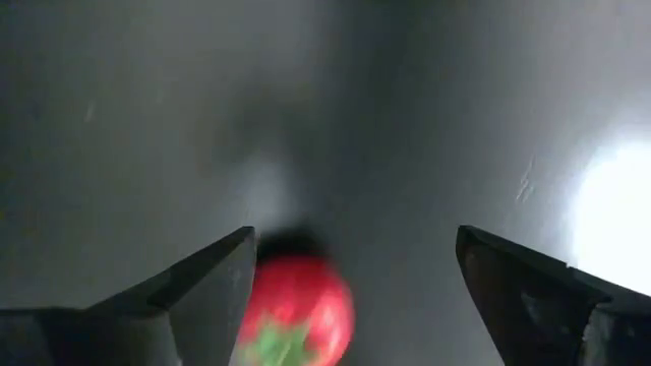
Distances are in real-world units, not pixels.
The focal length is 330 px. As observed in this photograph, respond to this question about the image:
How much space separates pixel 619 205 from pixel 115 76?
405 millimetres

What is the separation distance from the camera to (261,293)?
194 millimetres

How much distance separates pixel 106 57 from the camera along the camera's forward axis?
0.195 m

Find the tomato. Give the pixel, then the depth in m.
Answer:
(296,311), 0.190 m

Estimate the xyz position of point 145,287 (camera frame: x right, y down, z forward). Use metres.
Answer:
(-0.037, 0.021, 0.066)

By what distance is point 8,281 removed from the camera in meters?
0.213

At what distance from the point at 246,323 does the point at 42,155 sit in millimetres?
163

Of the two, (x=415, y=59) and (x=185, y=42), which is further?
(x=415, y=59)

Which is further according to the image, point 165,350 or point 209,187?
point 209,187

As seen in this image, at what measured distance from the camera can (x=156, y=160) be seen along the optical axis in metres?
0.213

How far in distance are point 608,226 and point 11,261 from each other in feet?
1.515

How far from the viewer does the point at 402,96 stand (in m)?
0.232

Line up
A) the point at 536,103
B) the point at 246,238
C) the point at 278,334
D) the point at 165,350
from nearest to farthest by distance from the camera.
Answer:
1. the point at 165,350
2. the point at 246,238
3. the point at 278,334
4. the point at 536,103

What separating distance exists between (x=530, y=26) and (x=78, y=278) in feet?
1.191

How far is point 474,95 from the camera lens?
24.1cm

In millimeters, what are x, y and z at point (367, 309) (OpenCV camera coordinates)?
(31, 102, 267)

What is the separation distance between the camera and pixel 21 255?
211 millimetres

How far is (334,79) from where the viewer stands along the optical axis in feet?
0.725
